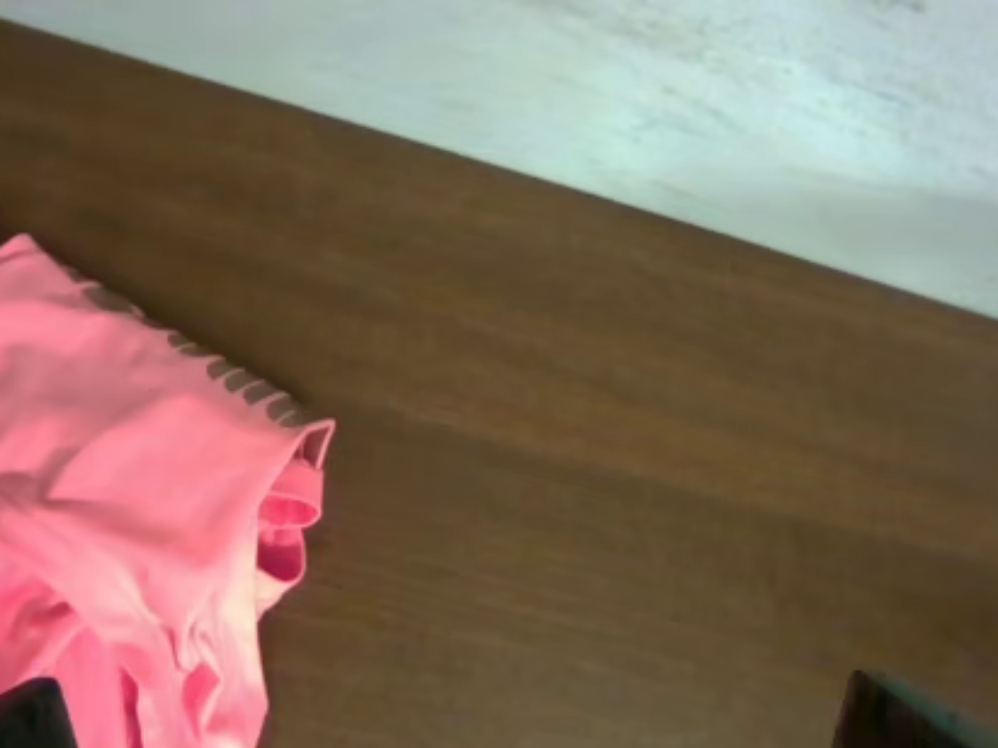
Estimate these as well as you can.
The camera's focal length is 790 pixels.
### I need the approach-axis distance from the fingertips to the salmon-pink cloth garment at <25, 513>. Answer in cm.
About 17.7 cm.

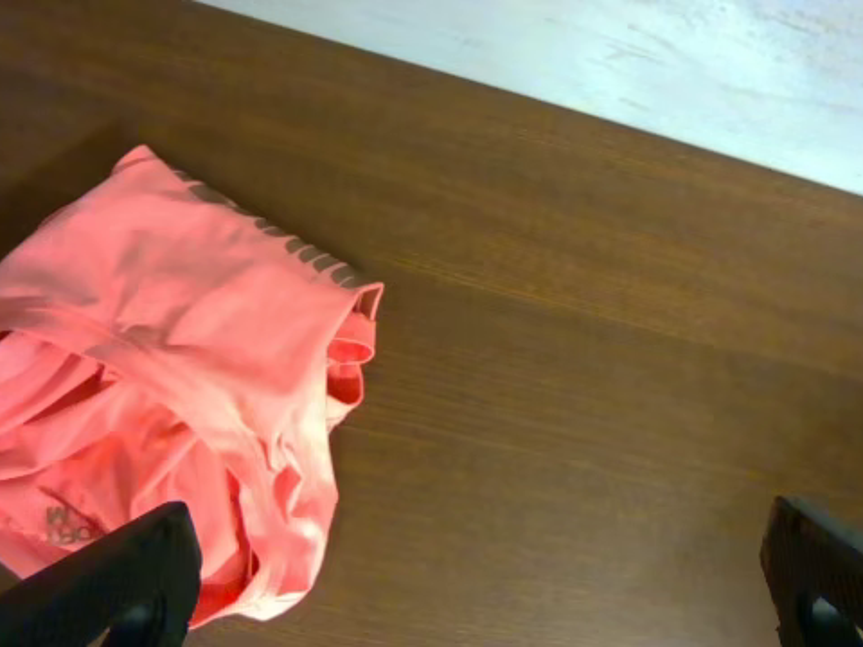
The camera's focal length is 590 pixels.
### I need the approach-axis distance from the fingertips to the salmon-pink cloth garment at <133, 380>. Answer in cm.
About 16.9 cm.

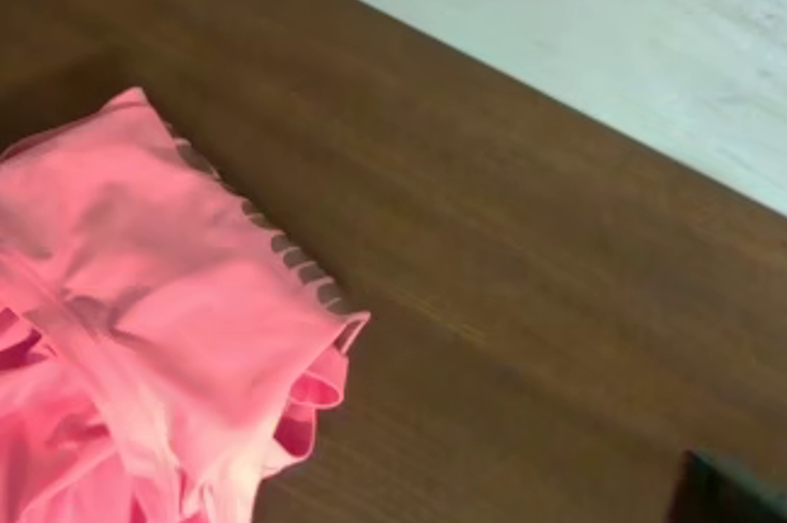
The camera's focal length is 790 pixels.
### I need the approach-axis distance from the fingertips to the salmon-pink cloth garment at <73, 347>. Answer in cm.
About 19.2 cm.

